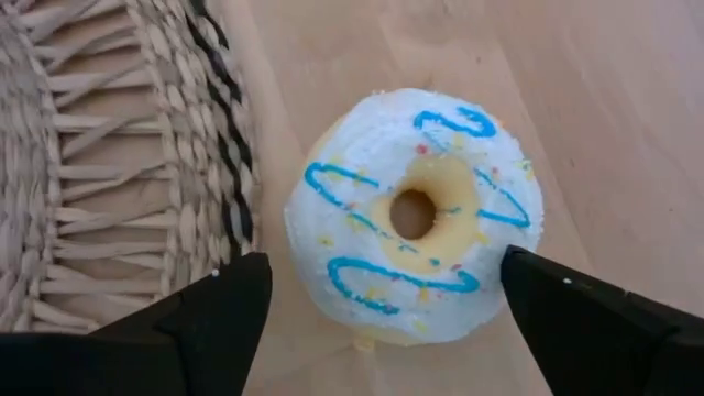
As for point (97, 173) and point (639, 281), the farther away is point (639, 281).
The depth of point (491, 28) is 144 millimeters.
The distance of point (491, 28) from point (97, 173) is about 156 millimeters.
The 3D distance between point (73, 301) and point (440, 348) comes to 122 millimeters.
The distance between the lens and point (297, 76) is 132 millimeters.
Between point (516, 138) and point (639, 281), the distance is 73 millimeters.
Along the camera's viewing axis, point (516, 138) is 139 millimeters out.
